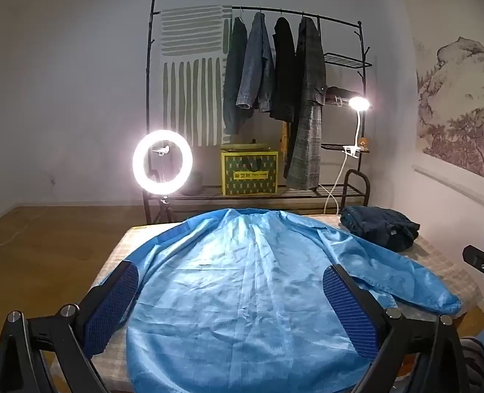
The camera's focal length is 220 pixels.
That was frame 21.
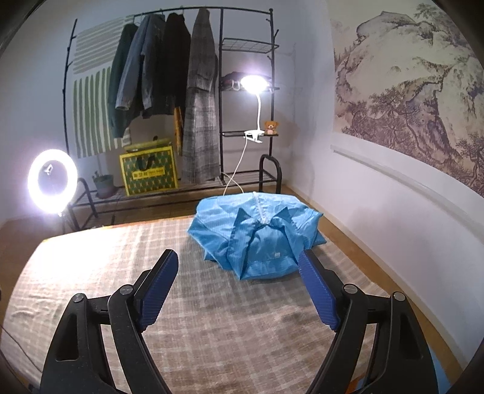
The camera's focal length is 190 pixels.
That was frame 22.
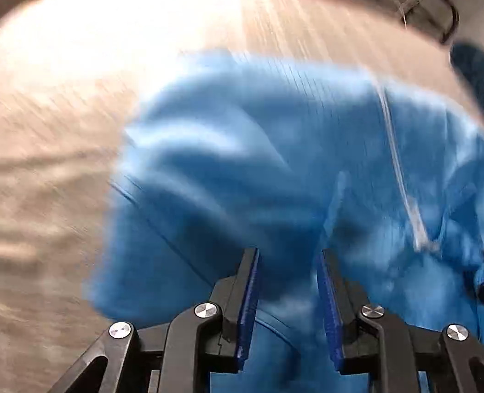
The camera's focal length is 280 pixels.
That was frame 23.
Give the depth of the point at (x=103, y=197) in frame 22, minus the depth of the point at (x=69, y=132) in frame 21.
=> -0.520 m
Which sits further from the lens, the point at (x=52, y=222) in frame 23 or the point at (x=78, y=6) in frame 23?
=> the point at (x=78, y=6) in frame 23
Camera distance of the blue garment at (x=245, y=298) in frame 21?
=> 0.467 m
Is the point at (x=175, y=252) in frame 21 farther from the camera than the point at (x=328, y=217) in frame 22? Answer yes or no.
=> no
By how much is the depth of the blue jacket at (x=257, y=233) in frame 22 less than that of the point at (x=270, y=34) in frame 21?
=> 0.631 m
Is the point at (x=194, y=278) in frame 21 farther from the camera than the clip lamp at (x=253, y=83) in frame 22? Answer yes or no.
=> no
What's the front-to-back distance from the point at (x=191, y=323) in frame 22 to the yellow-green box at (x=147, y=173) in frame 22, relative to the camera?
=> 0.694 m
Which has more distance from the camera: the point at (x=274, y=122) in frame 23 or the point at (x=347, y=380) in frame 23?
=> the point at (x=274, y=122) in frame 23
